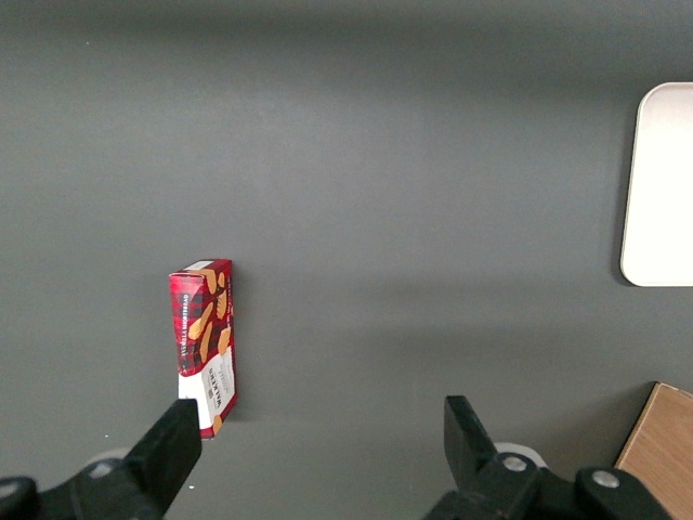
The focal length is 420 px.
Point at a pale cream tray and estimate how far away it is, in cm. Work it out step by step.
Location: (661, 184)
Edge pixels: (656, 87), (656, 286)
Apparent size = 286 − 87 = 199 px
Physical size ≈ 25.3 cm
Distance from the camera = focal length × physical size ÷ apparent size = 420 × 25.3 ÷ 199 = 53.4 cm
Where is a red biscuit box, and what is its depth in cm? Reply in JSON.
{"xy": [206, 345], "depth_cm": 47.7}
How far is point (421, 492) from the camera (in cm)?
60.7
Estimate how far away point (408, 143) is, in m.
0.524
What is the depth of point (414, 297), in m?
0.554
